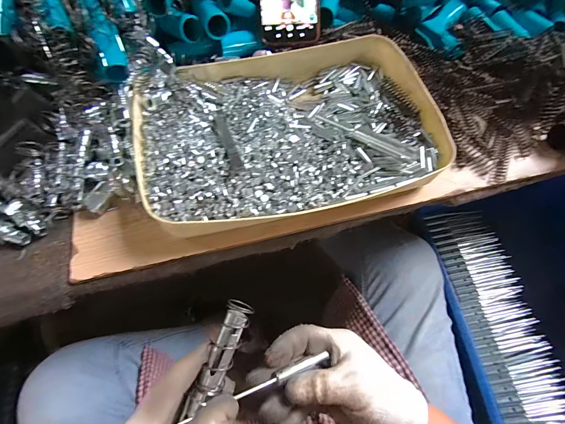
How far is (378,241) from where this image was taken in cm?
49.8

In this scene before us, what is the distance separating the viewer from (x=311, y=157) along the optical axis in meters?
0.336

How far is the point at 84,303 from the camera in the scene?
58.5cm

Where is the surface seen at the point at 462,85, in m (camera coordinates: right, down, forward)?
(0.243, -0.170, 0.412)

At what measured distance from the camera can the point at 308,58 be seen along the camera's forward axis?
418 millimetres

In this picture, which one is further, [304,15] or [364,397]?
[304,15]

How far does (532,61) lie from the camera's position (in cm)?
39.5

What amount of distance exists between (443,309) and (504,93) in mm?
316

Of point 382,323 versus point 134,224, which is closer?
point 134,224

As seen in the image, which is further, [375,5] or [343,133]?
[375,5]

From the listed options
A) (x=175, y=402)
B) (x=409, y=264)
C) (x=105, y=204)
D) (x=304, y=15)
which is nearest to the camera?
(x=175, y=402)

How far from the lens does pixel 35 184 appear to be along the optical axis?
0.315 meters

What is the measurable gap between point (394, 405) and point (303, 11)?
17.44 inches

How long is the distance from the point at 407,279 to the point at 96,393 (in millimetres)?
441

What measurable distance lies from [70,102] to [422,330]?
508 mm

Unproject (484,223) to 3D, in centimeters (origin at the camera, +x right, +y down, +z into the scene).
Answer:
(38.1, 2.2, 57.8)

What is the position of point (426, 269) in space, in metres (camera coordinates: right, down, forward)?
(0.214, 0.086, 0.456)

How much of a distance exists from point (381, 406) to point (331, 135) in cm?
27.2

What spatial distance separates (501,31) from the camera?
0.456m

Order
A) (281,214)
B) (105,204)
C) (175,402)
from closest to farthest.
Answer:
(175,402) → (281,214) → (105,204)

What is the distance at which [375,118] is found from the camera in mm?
379

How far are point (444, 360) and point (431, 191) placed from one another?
0.746 ft

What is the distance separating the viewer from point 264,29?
0.396 m
